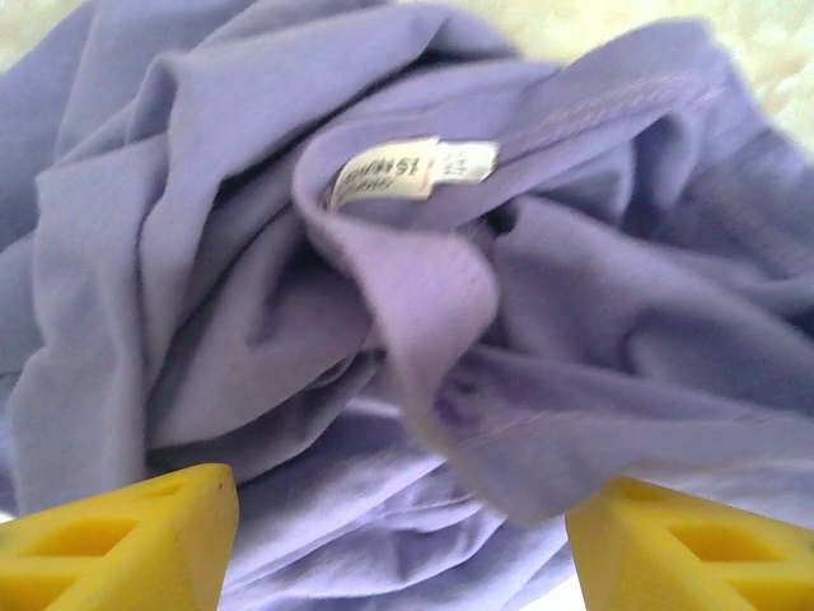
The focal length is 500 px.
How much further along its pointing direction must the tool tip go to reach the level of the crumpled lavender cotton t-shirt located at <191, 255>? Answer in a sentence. The gripper's remaining advance to be level with the crumpled lavender cotton t-shirt located at <191, 255> is 3.2 centimeters.
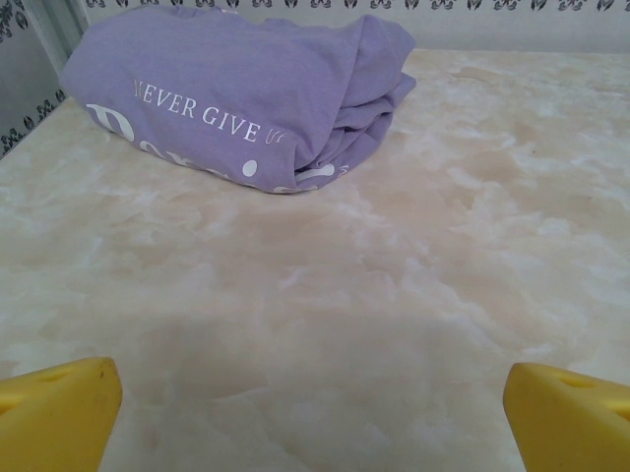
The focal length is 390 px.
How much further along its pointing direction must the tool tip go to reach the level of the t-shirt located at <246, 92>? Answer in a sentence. The gripper's remaining advance to be level with the t-shirt located at <246, 92> is 17.6 centimeters.
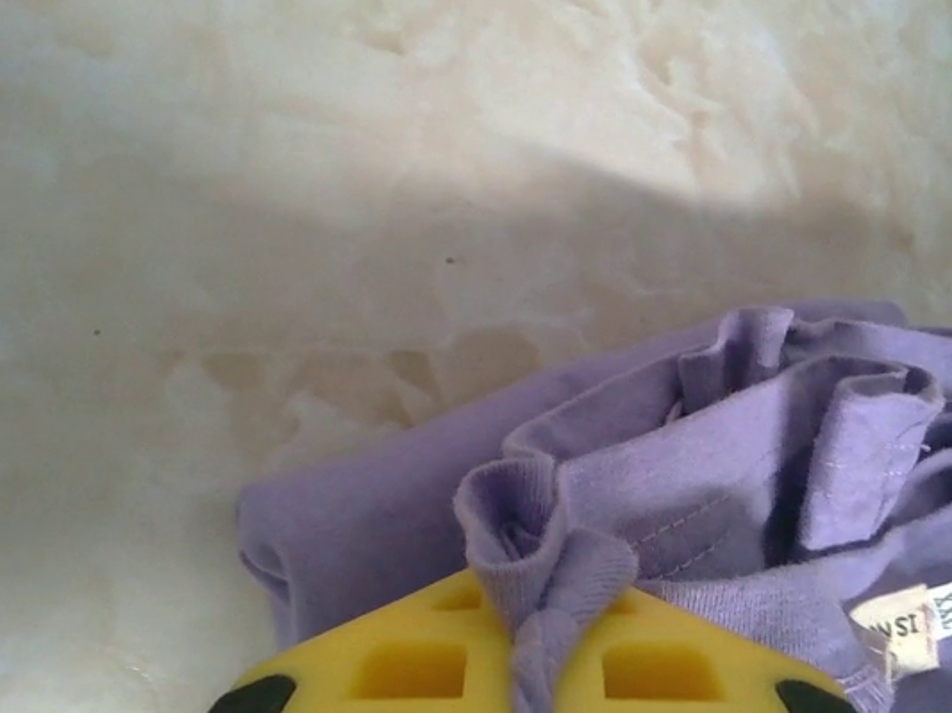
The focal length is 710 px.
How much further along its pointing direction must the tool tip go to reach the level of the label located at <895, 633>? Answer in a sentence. The gripper's remaining advance to be level with the label located at <895, 633> is 2.9 centimeters.
